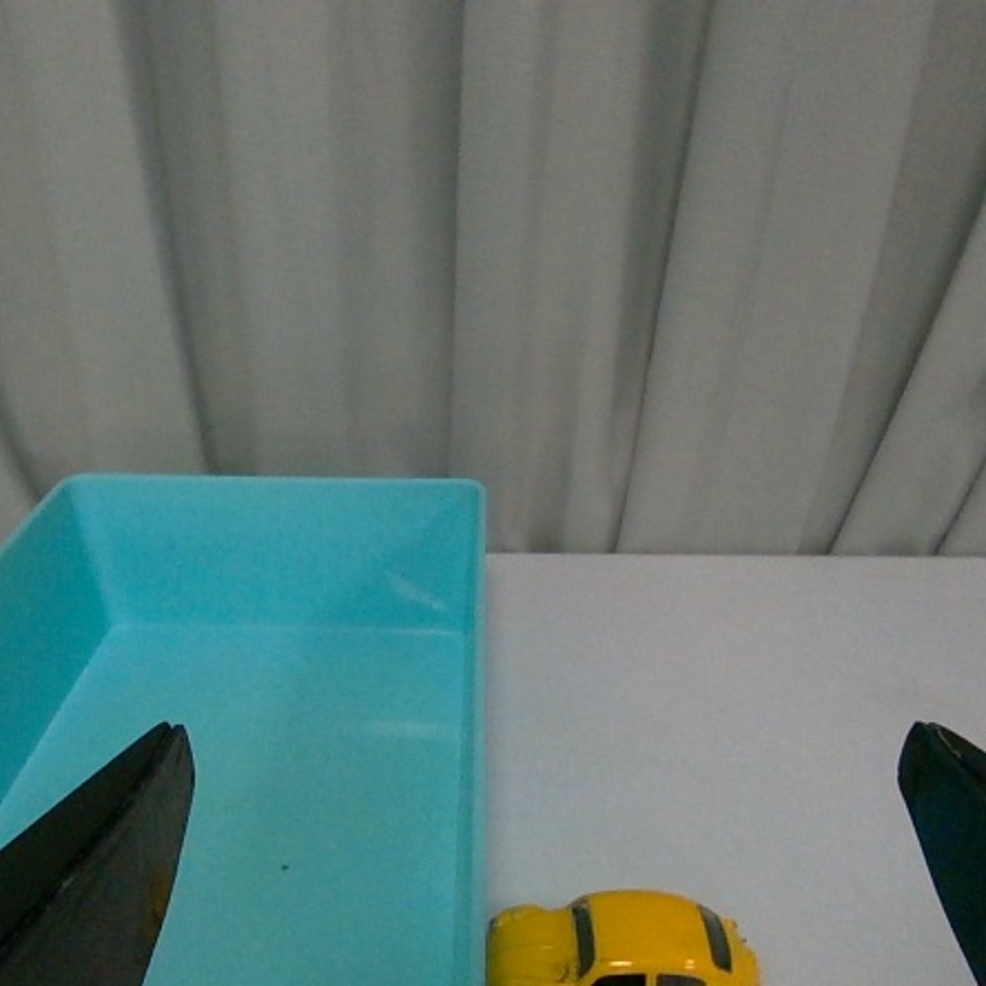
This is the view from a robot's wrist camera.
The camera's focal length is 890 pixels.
> by how far is the toy at [623, 962] above or below the gripper axis in the wrist cam image
Give it in millimetres.
214mm down.
> by how far is the teal bin at [280, 964] above or below the gripper axis in the wrist cam image
Give it in millimetres.
260mm down.
> You're trying to reach the toy at [623, 962]. Move left or right?
Right.
